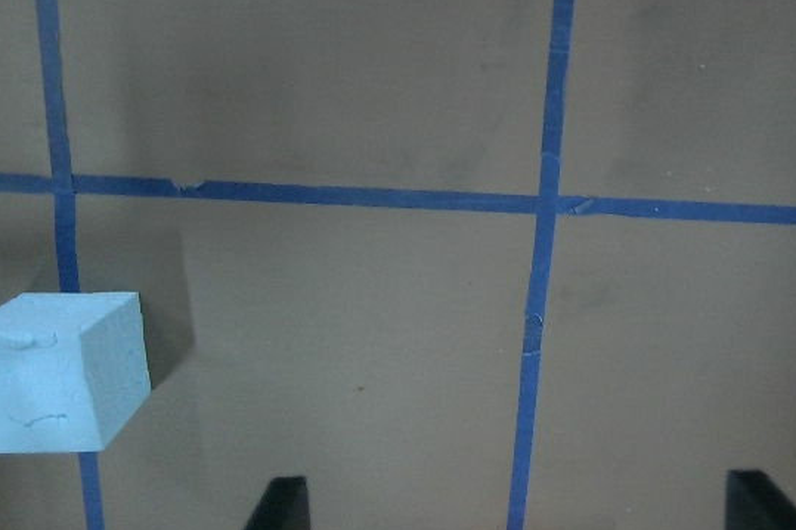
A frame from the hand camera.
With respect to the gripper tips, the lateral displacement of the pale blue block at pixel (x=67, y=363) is 19 cm to the left.
